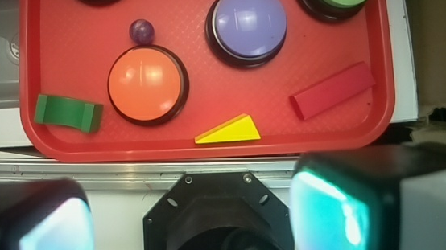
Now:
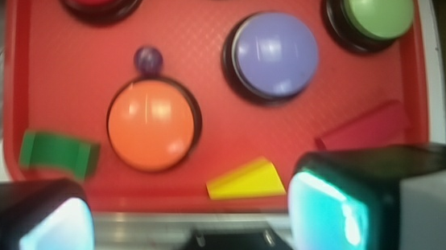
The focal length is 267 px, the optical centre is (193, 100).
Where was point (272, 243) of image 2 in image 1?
[252, 186]
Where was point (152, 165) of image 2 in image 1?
[147, 119]
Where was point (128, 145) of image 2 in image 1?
[126, 103]
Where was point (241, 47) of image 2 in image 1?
[221, 19]
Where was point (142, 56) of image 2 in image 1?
[136, 29]
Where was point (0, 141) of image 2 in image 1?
[17, 106]
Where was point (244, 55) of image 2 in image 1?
[224, 25]
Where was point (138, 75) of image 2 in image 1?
[133, 45]
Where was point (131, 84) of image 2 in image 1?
[127, 52]
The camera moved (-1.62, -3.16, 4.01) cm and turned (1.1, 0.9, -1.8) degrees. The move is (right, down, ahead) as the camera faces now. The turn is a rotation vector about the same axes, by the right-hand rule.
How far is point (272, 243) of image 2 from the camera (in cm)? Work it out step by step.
Same point in image 1: (252, 186)
Lens distortion: too large to triangulate
Depth by eye: about 22.5 cm
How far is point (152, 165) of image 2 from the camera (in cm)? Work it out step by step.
Same point in image 1: (147, 119)
Lens distortion: small
Without the rotation = (147, 119) rotated by (-1.1, -0.9, 1.8) degrees = (142, 123)
Shift in y = 123 - 165 = -42 px
Pixels from centre = 123 - 100 = 23 px
Depth = (focal length * move down - pixels from centre * move ahead) / shift = (267 * (-3.16) - 23 * 4.01) / (-42) = (-843.72 - 92.23) / (-42) = -935.95 / (-42) = 22.3 cm
